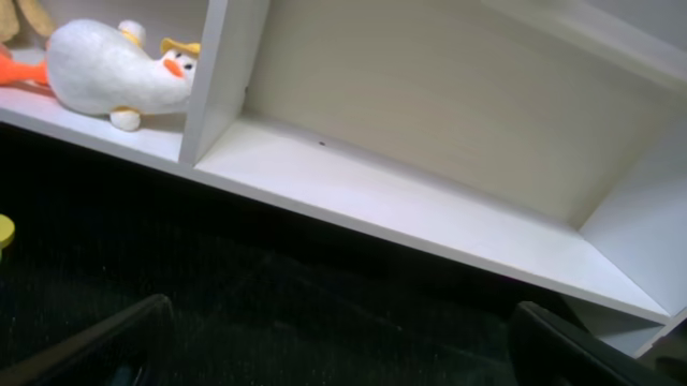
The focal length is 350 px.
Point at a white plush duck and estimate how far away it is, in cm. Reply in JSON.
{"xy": [108, 80], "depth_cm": 29.2}
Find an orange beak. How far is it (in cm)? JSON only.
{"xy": [170, 63], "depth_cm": 30.6}
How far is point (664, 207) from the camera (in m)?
0.432
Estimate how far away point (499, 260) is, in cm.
35.8
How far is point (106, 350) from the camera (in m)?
0.070
